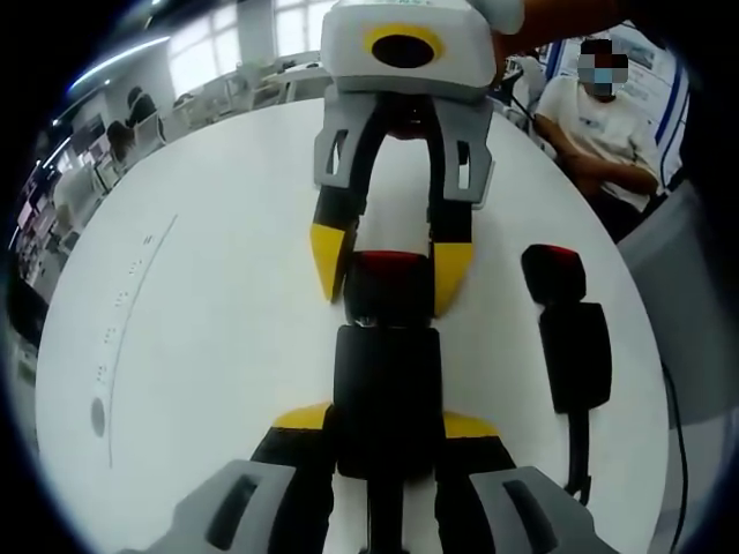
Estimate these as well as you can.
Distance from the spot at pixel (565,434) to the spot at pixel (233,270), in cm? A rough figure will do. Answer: approx. 28 cm
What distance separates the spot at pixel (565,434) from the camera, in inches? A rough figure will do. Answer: approx. 4 in
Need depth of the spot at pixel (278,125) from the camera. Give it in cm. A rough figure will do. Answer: approx. 35 cm
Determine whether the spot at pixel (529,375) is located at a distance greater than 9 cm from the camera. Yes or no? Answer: yes
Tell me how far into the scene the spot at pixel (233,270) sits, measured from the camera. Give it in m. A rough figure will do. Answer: approx. 0.18 m
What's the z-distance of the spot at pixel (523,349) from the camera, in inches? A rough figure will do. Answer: approx. 6 in
